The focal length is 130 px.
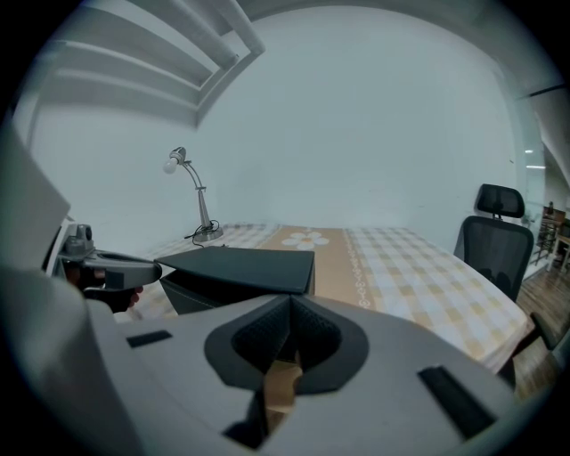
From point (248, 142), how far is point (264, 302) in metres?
0.773

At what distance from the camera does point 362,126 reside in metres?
0.483

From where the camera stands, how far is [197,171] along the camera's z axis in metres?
0.760

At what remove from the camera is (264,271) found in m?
0.126

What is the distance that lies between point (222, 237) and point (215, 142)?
0.593m

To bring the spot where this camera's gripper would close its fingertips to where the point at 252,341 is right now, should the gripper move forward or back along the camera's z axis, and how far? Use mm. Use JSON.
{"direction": "back", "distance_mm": 46}

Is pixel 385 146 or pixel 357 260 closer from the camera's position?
pixel 357 260

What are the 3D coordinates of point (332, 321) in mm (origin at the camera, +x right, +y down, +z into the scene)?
(23, 50, 61)

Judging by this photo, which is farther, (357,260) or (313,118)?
(313,118)

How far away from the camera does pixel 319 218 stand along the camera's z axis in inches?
25.67

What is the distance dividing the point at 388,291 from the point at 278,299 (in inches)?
9.60

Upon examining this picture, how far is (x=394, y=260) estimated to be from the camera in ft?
1.008

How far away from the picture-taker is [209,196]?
788mm

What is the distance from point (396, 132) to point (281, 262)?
759 millimetres

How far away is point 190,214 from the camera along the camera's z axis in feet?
2.396

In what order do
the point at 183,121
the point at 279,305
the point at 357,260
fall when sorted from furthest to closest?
the point at 183,121
the point at 357,260
the point at 279,305

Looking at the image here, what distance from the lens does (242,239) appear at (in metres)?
0.565

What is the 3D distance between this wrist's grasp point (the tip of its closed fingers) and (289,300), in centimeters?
1.2

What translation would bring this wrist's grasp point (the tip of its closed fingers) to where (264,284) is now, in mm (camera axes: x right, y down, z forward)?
(-15, -5, -1)

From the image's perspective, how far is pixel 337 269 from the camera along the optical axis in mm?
310

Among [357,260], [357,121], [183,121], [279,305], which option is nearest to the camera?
[279,305]

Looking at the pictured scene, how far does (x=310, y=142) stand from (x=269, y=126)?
0.233 m

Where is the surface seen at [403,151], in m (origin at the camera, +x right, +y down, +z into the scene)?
(0.530, -0.350, 0.462)

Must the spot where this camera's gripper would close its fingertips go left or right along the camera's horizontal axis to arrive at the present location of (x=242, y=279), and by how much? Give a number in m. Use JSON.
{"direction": "left", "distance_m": 0.035}

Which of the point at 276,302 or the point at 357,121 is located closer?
the point at 276,302

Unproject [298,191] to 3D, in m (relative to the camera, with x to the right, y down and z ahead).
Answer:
(0.043, -0.172, 0.643)

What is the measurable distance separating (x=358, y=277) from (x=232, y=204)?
74.3 centimetres
